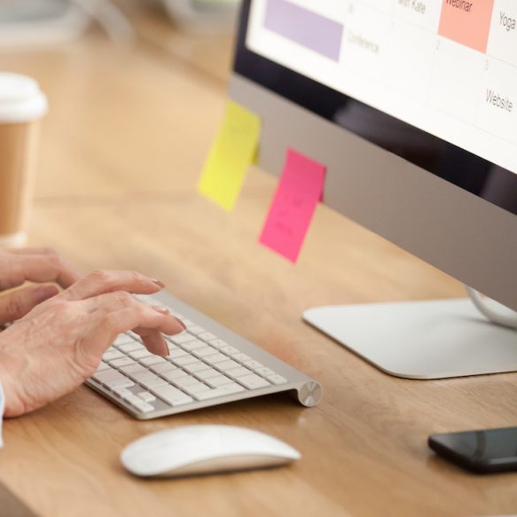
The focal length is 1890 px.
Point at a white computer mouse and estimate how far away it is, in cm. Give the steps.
Pixel: (204, 451)
Opposite edges: (121, 455), (294, 450)
Size in pixels = √((294 − 121)² + (455 − 450)²) = 173 px
True size ≈ 10.6 cm
Distance from the camera = focal length × true size / size in pixels = 1890 × 10.6 / 173 = 115.8 cm
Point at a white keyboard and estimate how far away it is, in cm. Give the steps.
Pixel: (193, 369)
Opposite edges: (99, 367), (317, 381)
Size in pixels = √((317 − 99)² + (381 − 367)²) = 218 px
True size ≈ 14.6 cm
Distance from the camera = focal length × true size / size in pixels = 1890 × 14.6 / 218 = 126.6 cm
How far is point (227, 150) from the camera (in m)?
1.53
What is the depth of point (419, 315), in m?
1.42
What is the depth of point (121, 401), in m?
1.23
